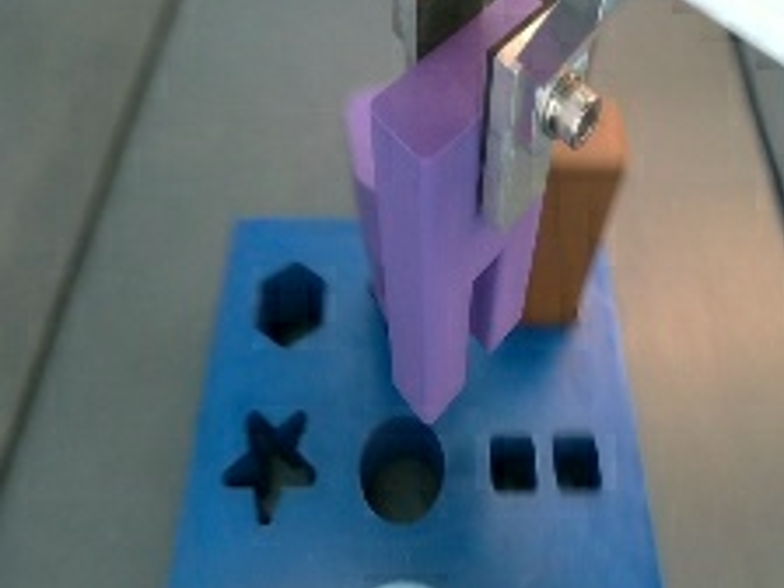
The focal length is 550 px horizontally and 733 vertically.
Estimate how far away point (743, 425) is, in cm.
34.1
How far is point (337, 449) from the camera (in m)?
0.278
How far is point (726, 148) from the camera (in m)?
0.444
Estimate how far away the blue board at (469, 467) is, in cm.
27.7
